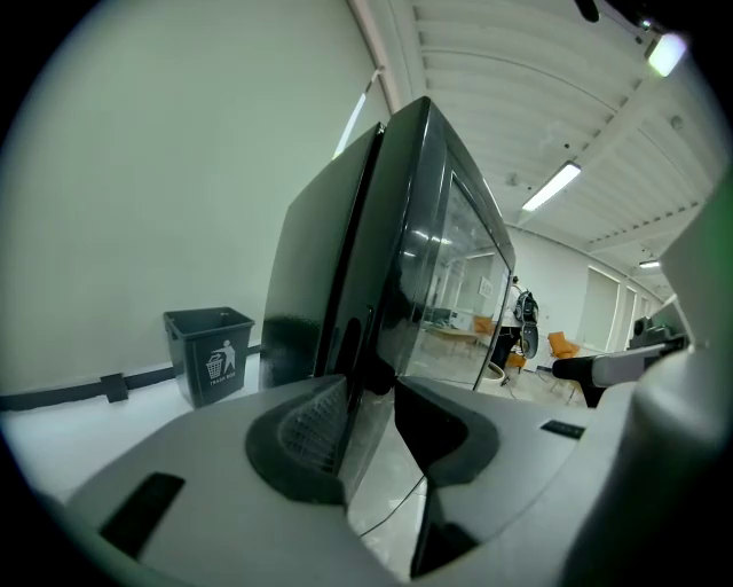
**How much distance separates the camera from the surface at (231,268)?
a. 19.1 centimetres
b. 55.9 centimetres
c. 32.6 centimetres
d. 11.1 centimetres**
b. 55.9 centimetres

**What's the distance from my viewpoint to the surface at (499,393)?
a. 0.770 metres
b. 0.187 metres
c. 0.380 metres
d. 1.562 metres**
d. 1.562 metres

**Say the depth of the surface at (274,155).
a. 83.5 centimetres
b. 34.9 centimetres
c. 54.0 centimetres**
c. 54.0 centimetres

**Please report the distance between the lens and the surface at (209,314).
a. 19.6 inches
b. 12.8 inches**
a. 19.6 inches

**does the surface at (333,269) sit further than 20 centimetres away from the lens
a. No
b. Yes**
a. No

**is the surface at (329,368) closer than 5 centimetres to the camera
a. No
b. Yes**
a. No

